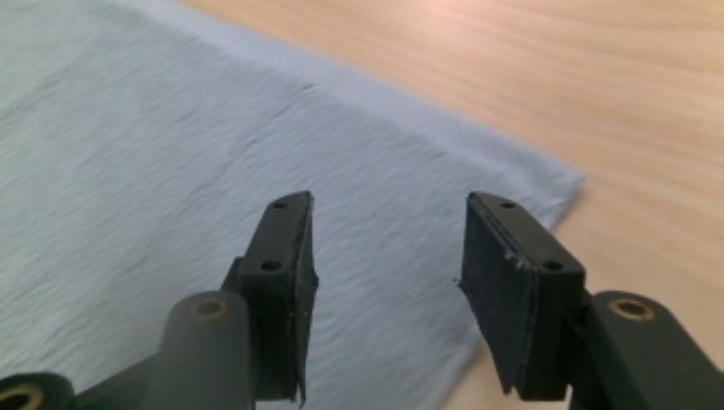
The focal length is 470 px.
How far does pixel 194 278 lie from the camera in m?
0.153

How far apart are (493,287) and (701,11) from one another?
15.8cm

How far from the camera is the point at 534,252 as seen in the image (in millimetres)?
77

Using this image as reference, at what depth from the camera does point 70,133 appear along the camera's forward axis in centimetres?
20.6

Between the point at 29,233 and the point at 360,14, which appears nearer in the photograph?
the point at 29,233

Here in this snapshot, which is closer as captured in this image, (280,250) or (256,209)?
(280,250)

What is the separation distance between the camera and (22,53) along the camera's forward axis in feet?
0.823

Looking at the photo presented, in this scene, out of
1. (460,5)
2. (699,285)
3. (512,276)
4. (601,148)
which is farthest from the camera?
(460,5)

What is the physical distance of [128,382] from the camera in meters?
0.061

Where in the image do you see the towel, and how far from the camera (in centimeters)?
[107, 211], 17.7 centimeters

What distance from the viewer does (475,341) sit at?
5.00 inches

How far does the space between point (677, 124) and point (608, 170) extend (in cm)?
2.8

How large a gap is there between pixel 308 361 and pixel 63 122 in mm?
167

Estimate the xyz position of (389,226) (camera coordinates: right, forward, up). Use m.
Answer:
(0.008, 0.151, -0.007)

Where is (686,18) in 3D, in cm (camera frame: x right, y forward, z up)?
(11.9, 17.4, 6.8)

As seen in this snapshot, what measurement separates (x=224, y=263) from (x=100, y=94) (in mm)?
123

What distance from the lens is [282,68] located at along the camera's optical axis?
20.2 centimetres

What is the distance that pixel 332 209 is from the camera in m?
0.158
